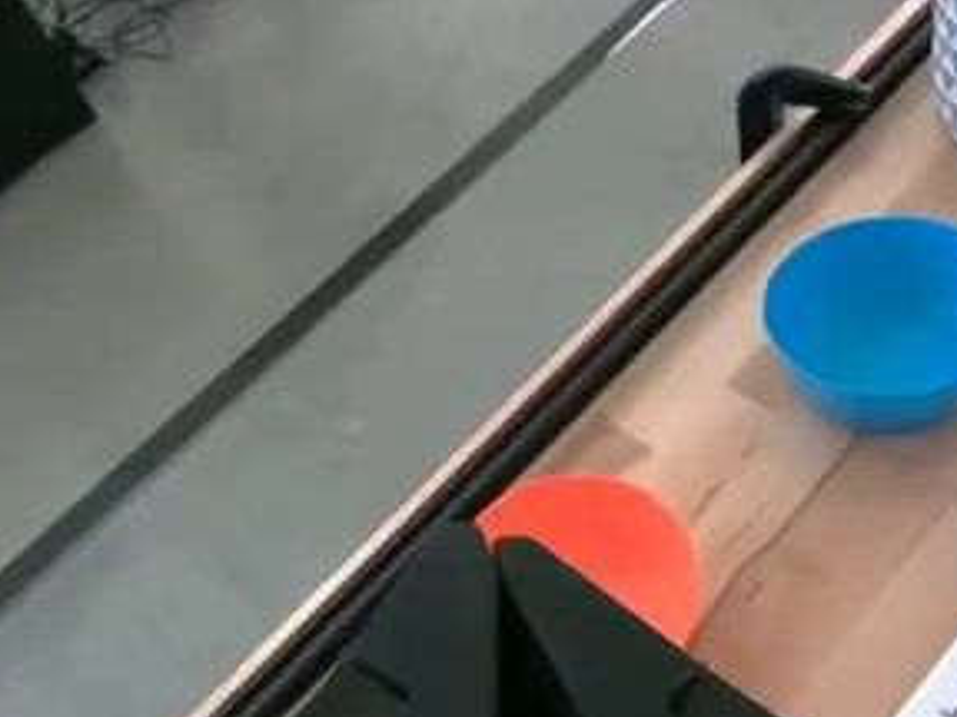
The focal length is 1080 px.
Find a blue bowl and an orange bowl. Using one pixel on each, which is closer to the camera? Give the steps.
Blue bowl: at (895, 293), depth: about 57.5 cm
Orange bowl: at (599, 519), depth: about 51.8 cm
Compare the depths: 51.8 < 57.5
Closer: orange bowl
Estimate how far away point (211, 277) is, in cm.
218.7
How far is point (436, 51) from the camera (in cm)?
245.7
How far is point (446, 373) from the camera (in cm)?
182.2
